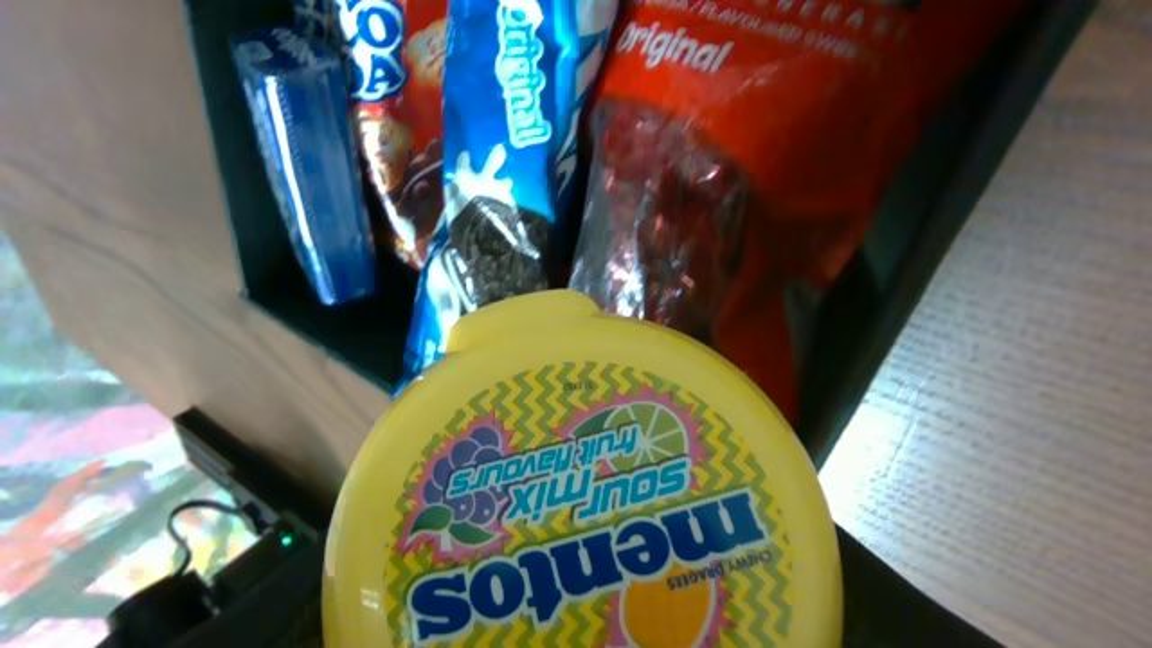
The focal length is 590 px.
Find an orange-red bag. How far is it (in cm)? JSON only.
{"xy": [769, 96], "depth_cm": 12.0}
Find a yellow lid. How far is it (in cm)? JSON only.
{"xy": [582, 506], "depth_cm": 6.7}
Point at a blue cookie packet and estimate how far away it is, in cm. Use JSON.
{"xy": [290, 69], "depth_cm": 14.7}
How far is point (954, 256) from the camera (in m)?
0.152
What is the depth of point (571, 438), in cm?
7.0
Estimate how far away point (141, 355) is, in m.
0.592
